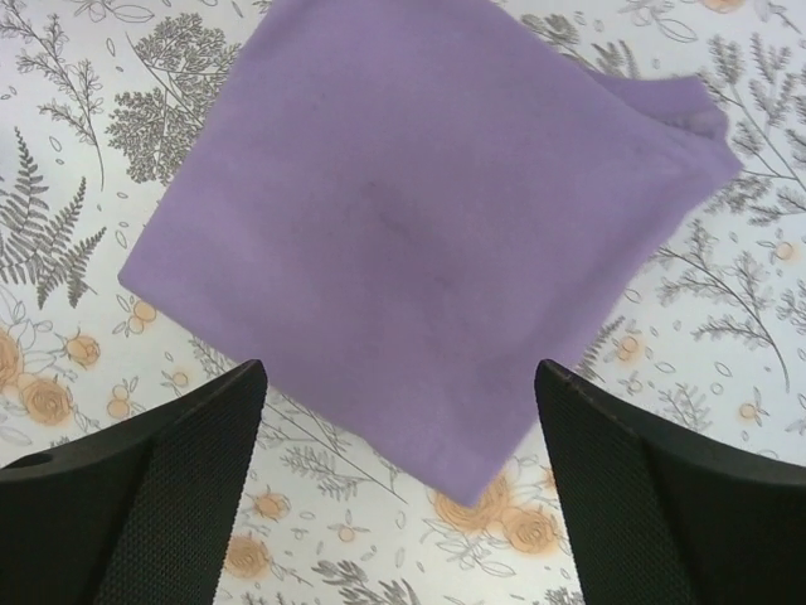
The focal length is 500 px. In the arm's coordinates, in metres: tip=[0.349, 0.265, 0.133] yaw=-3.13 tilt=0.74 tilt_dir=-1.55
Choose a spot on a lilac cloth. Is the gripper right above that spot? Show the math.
Lilac cloth: at (412, 208)
Spot straight below the gripper: (402, 314)
Gap right in the picture: about 0.005 m
Gap up in the picture: about 0.056 m
Picture right, in the arm's axes = (cos(yaw), sin(yaw)) = (cos(-3.13), sin(-3.13)) = (-1.000, -0.012)
Picture up, in the arm's axes = (-sin(yaw), cos(yaw)) = (0.012, -1.000)
Move = gap right * picture right + gap up * picture up = 0.005 * (-1.000, -0.012) + 0.056 * (0.012, -1.000) = (-0.004, -0.056) m
Goal = tip + move = (0.349, 0.265) + (-0.004, -0.056) = (0.345, 0.209) m
Length of the move = sqrt((-0.004)^2 + (-0.056)^2) = 0.056 m
Lined up (within 0.02 m)? 0.056 >= 0.02, so no
